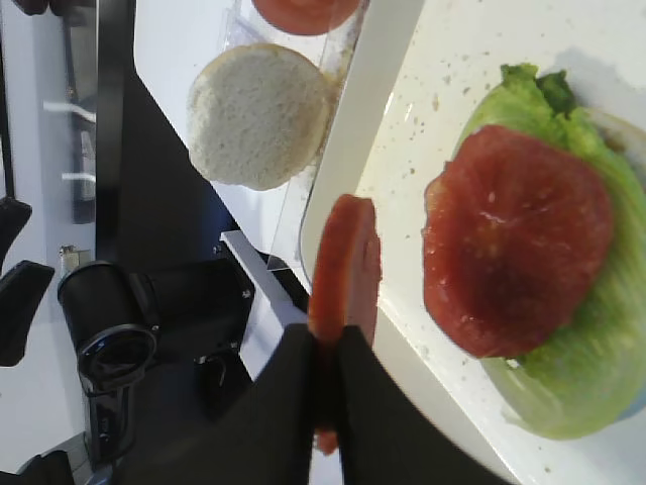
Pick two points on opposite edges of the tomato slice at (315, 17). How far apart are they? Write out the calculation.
Real size ≈ 4.6 cm
Edges: (263, 17), (348, 17)
Size in pixels = 348 - 263 = 85 px
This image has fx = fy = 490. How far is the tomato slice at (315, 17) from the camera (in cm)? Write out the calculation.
Distance from the camera = focal length · real size / size in pixels = 490 · 4.6 / 85 = 26.5 cm
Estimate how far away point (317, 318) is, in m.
0.110
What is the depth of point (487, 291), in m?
0.169
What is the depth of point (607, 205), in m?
0.139
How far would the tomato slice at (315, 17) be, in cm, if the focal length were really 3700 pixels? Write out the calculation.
Distance from the camera = focal length · real size / size in pixels = 3700 · 4.6 / 85 = 200.2 cm
